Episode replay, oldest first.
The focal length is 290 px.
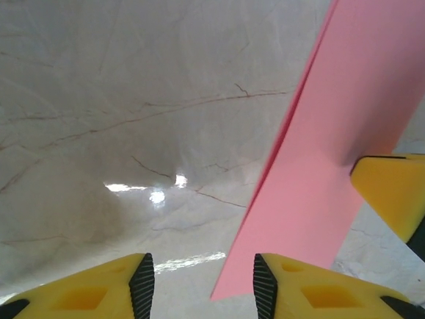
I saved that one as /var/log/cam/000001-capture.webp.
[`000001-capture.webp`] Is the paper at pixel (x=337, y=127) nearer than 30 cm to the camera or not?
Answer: Yes
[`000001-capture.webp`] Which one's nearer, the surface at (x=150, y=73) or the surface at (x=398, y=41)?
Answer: The surface at (x=150, y=73)
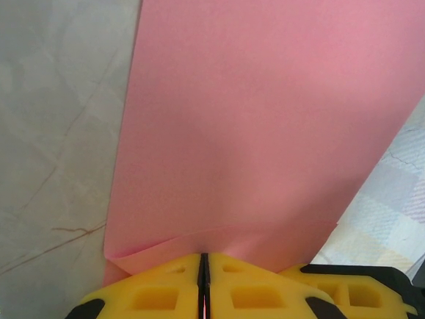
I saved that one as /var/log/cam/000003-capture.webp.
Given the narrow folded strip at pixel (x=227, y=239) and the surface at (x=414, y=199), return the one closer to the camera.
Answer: The narrow folded strip at pixel (x=227, y=239)
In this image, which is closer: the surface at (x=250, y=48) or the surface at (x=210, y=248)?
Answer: The surface at (x=250, y=48)
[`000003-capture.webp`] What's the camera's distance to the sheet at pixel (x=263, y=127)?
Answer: 8 cm
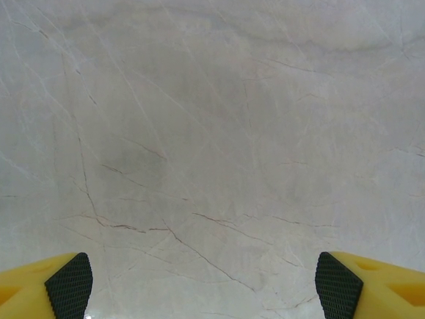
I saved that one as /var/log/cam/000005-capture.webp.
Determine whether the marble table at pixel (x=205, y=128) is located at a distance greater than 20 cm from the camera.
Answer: No
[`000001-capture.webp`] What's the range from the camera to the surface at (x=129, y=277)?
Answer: 7 cm
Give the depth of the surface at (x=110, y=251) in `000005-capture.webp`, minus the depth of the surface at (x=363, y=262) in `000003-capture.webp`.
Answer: -11 cm
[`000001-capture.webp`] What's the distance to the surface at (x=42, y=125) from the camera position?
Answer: 7 cm
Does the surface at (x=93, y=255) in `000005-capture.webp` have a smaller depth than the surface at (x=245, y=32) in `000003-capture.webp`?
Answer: No
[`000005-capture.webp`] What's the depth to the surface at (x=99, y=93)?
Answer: 14 cm
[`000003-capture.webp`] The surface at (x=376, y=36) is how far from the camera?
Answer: 10 cm
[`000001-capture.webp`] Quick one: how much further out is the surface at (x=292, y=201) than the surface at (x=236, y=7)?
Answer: 6 cm
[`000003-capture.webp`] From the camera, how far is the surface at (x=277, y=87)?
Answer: 8 cm
